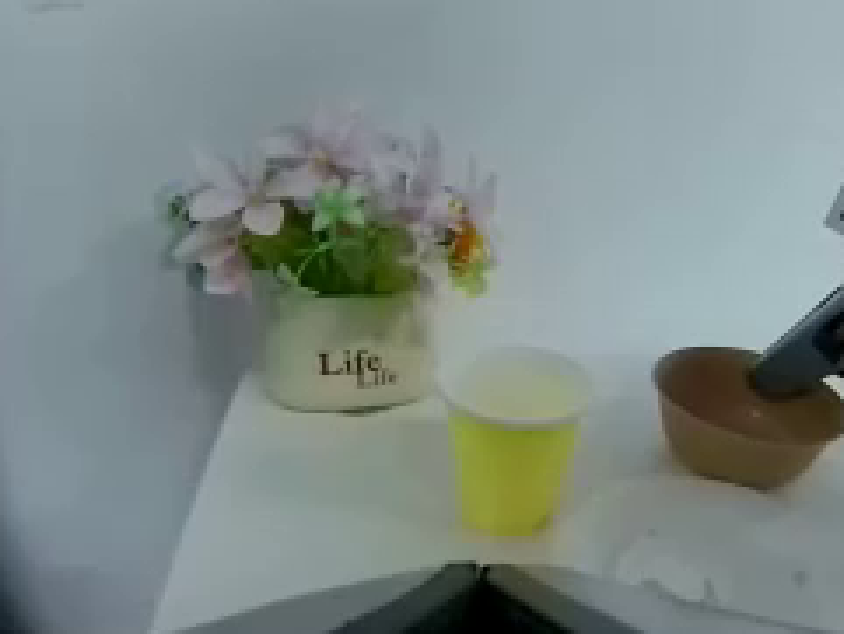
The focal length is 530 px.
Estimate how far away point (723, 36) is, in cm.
41.7
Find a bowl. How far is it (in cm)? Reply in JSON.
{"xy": [747, 418], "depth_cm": 31.8}
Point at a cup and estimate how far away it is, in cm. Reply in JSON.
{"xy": [516, 443], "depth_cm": 22.2}
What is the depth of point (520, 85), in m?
0.404
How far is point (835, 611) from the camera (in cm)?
19.4
